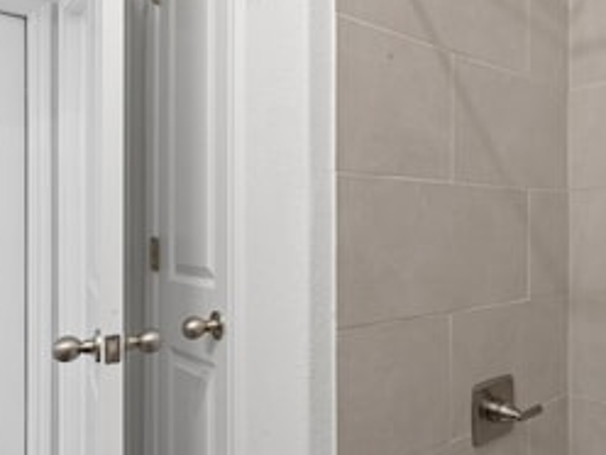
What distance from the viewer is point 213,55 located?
147 cm

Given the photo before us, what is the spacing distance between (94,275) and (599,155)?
3.84 feet

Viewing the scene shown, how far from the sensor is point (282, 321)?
1.16 metres

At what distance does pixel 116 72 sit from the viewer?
1278 millimetres

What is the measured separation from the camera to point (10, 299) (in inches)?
114

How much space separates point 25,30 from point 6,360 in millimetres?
1292

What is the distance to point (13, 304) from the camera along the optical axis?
2.90 meters

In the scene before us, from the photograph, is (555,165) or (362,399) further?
(555,165)

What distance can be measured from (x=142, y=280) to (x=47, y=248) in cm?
113

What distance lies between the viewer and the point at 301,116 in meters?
1.10

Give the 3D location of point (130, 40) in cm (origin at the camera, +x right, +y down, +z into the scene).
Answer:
(-43, -52, 200)

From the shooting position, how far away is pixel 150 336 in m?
1.35

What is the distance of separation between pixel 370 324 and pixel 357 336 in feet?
0.10

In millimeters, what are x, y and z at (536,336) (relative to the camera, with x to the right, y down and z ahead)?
(538, 252, 1359)

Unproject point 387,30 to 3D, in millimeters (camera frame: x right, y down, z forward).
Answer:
(160, -349, 1139)

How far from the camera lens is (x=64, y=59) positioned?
2883 millimetres

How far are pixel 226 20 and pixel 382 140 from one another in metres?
0.49

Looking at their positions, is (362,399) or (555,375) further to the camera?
(555,375)

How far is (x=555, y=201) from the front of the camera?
1.40 meters

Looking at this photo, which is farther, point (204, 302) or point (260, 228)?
point (204, 302)

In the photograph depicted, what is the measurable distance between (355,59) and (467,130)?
29 cm
